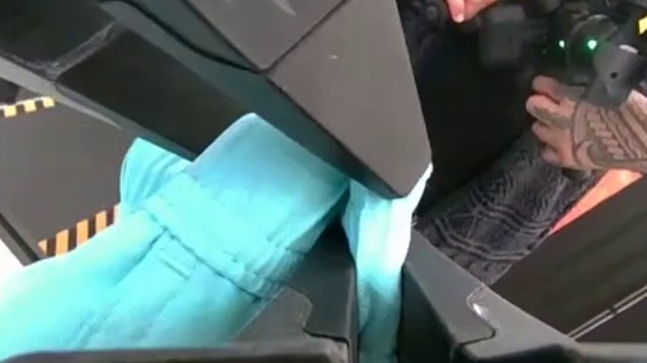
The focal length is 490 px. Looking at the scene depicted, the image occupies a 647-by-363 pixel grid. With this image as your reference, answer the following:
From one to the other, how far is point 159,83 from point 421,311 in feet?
0.25

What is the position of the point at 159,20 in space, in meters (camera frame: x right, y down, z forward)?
(-0.021, -0.020, 0.060)

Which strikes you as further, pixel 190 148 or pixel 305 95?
pixel 190 148

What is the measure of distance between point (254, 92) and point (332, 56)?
1.4cm

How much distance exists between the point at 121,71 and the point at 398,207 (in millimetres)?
68

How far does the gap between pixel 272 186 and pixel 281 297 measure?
0.03 meters

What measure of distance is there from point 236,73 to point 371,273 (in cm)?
4.2

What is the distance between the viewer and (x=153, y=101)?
107mm

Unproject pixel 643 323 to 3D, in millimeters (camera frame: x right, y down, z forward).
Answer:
(1202, 532, 1831)

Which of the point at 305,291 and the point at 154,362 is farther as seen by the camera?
the point at 305,291

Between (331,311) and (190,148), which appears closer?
(331,311)

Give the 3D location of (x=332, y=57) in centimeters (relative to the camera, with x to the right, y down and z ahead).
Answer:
(0.1, -1.9, 7.5)

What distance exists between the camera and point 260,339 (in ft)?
0.20

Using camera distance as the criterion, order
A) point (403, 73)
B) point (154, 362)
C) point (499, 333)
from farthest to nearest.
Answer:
point (403, 73) > point (499, 333) > point (154, 362)

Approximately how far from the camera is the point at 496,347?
0.06 meters

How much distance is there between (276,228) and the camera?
3.70 inches

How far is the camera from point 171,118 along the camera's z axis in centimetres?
10.6

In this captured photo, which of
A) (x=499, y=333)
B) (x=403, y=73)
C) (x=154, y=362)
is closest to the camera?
(x=154, y=362)

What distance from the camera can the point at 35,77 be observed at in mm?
102

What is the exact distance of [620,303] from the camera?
1.85m

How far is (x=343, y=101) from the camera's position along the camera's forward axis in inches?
3.04

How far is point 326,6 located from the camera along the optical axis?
0.07 m

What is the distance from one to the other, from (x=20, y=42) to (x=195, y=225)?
0.185 feet
